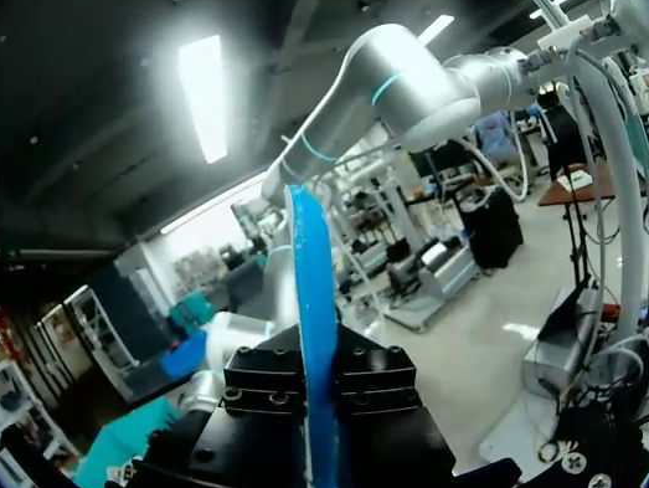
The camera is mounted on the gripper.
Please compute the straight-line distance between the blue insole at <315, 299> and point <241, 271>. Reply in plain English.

They're about 2.27 metres apart.

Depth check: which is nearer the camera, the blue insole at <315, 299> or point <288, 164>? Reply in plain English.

It looks like the blue insole at <315, 299> is nearer.

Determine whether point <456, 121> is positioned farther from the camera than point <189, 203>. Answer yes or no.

no

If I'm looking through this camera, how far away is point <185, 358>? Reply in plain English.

Point <185, 358> sits about 1.27 metres away.

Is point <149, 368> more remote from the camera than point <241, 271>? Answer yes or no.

no

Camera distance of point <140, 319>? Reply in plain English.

The camera is 1.50 metres from point <140, 319>.

